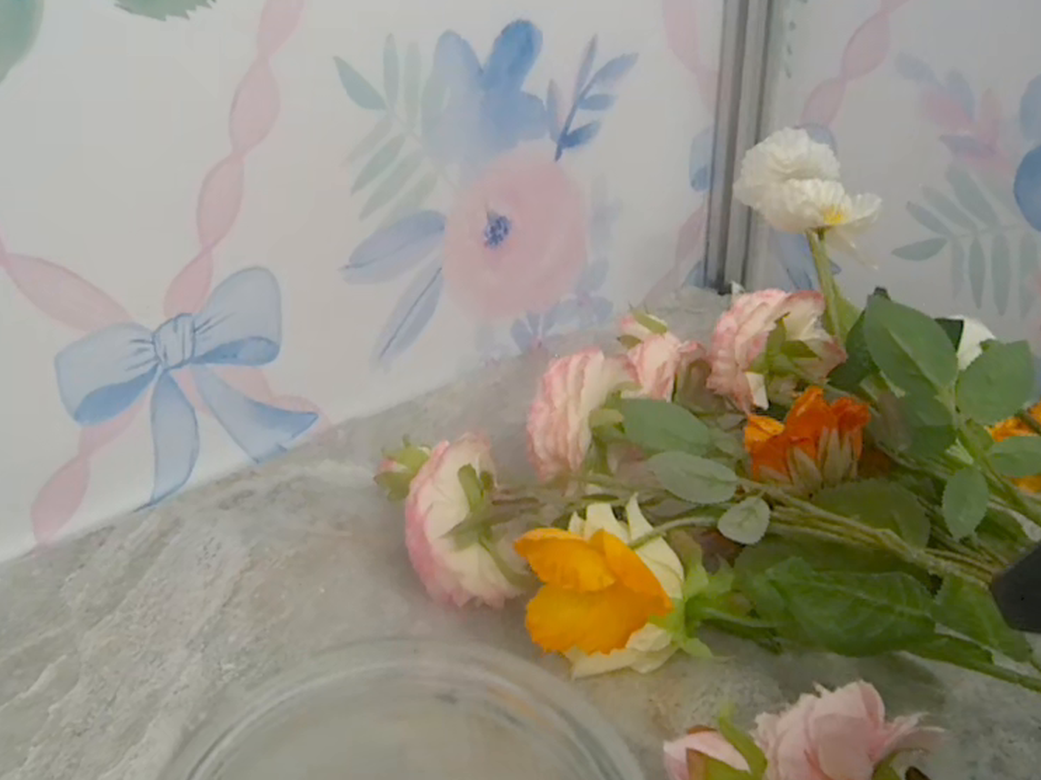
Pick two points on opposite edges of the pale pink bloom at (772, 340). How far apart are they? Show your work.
Physical size ≈ 7.7 cm
Opposite edges: (707, 381), (823, 310)
Size in pixels = √((823 - 707)² + (381 - 310)²) = 136 px
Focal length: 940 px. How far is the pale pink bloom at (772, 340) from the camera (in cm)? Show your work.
Depth = focal length × physical size / size in pixels = 940 × 7.7 / 136 = 53.2 cm
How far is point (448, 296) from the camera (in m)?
0.682
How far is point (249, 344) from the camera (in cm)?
59.4
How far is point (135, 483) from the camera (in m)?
0.571
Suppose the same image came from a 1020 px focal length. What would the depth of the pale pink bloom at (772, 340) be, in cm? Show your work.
Depth = focal length × physical size / size in pixels = 1020 × 7.7 / 136 = 57.8 cm
